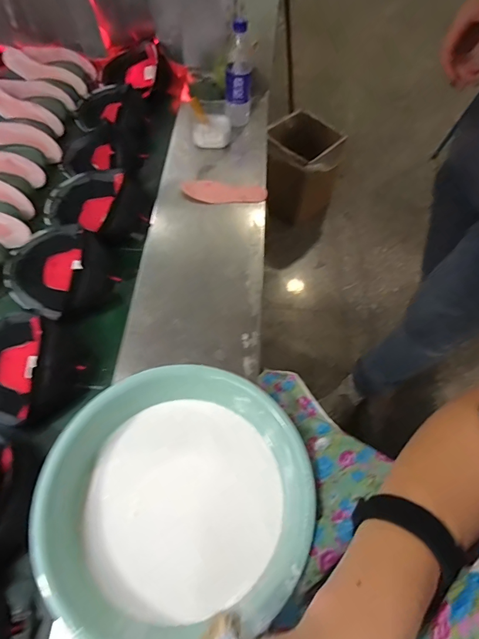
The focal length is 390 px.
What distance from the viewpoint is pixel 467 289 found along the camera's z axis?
815 mm

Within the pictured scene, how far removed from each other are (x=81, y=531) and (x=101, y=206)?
605mm

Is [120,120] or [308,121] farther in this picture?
[308,121]

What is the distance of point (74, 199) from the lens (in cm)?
82.6

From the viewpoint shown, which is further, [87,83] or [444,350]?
[87,83]

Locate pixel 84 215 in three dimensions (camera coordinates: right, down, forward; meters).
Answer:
(-0.325, -0.219, 0.812)

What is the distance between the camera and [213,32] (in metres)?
0.983

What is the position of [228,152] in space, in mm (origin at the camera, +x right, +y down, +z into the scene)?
(-28, -434, 1005)

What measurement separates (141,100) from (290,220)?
3.046 ft

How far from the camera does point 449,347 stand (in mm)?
930

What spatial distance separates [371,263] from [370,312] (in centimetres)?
25.2

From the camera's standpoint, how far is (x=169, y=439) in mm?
532

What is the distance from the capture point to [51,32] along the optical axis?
101.1cm

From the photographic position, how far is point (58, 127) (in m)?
0.971

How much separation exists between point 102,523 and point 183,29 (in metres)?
1.103

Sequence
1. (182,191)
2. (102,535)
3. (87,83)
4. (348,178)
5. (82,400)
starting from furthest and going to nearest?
(348,178) > (87,83) > (182,191) > (82,400) > (102,535)

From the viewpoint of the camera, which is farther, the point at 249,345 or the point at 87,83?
the point at 87,83

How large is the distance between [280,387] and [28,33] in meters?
1.131

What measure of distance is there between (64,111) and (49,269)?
50.7 centimetres

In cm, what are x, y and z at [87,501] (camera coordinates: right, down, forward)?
(-18.2, 21.7, 46.1)

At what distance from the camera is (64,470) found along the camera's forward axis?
45.3 centimetres

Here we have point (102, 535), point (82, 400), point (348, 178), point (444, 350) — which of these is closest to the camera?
point (102, 535)

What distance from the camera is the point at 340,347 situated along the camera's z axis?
4.539ft
